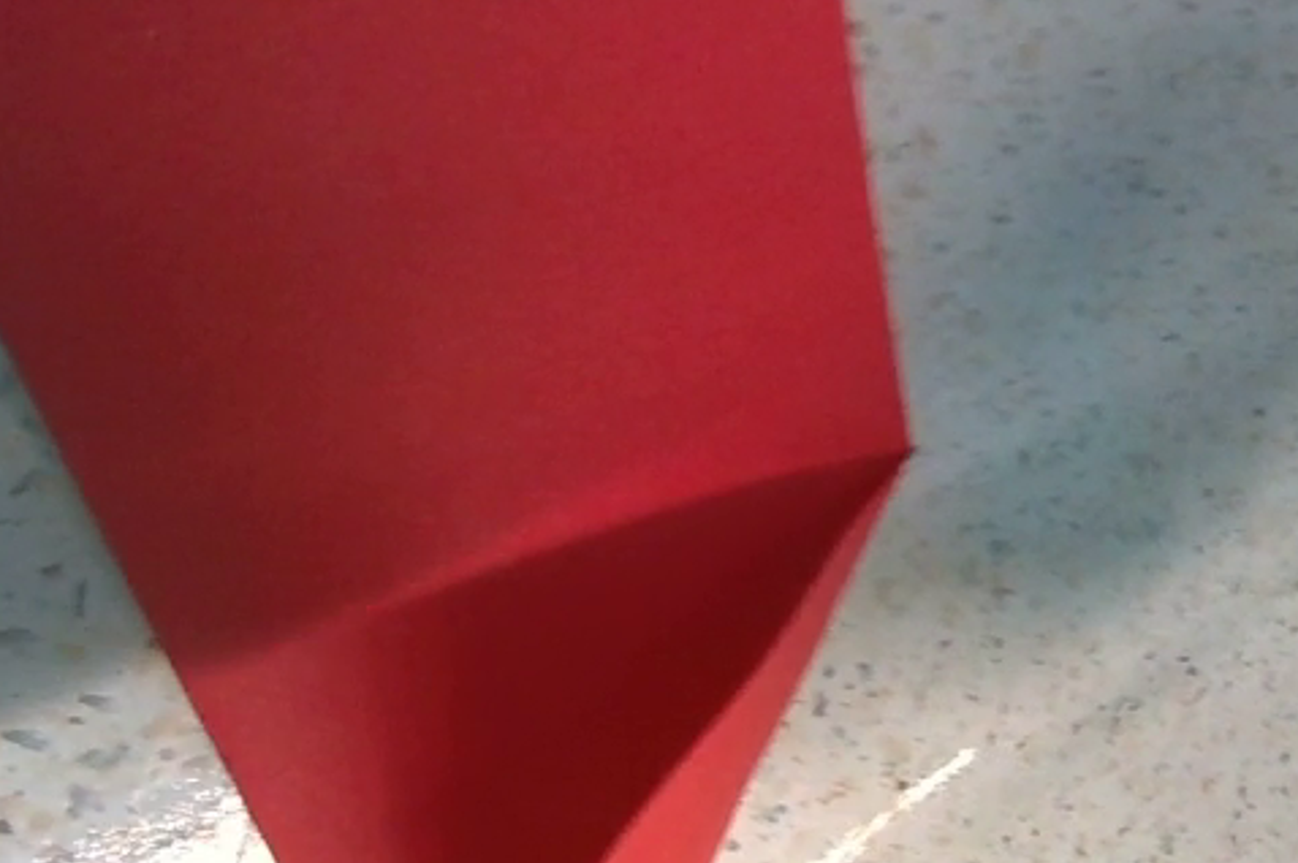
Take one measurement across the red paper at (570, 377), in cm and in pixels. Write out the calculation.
True size: about 10.5 cm
Opposite edges: (64, 452), (886, 331)
Size in the image = sqrt((886 - 64)^2 + (452 - 331)^2) = 831 px
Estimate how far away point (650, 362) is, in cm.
13.6
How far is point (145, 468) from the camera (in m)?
0.107
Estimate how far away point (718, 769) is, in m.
0.158
